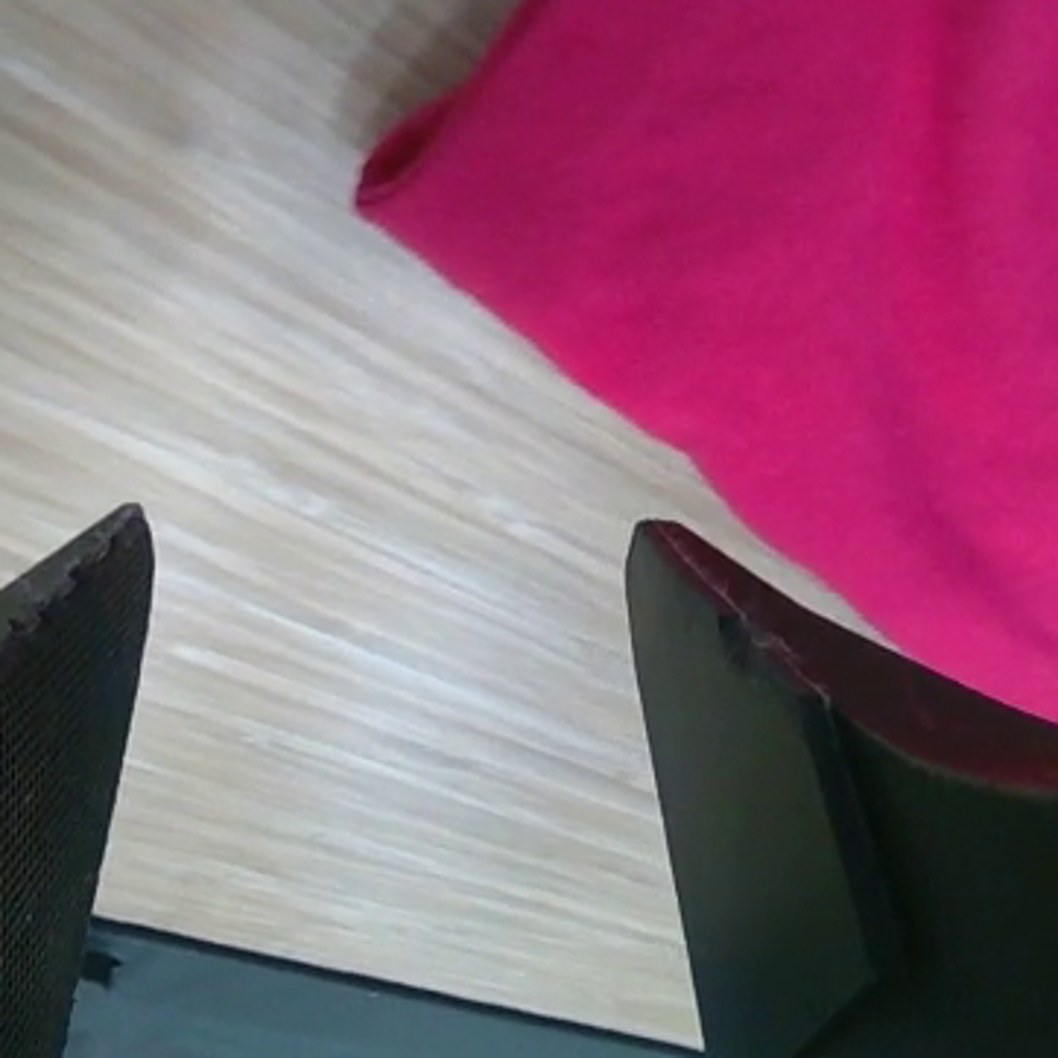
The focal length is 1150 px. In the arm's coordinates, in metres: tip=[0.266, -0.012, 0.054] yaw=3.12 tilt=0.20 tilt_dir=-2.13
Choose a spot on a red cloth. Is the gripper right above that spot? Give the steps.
Red cloth: pixel (910, 150)
Where the gripper would land: (369, 321)
Gap right in the picture ≈ 0.080 m
Gap up in the picture ≈ 0.030 m
Picture right, in the arm's axes = (cos(yaw), sin(yaw)) = (cos(3.12), sin(3.12)) = (-1.000, 0.022)
Picture up, in the arm's axes = (-sin(yaw), cos(yaw)) = (-0.022, -1.000)
Move = gap right × picture right + gap up × picture up = 0.080 × (-1.000, 0.022) + 0.030 × (-0.022, -1.000) = (-0.081, -0.028) m
Goal = tip + move = (0.266, -0.012) + (-0.081, -0.028) = (0.185, -0.040) m
Length of the move = √((-0.081)² + (-0.028)²) = 0.086 m
Lined up (within 0.02 m)? 0.086 ≥ 0.02, so no
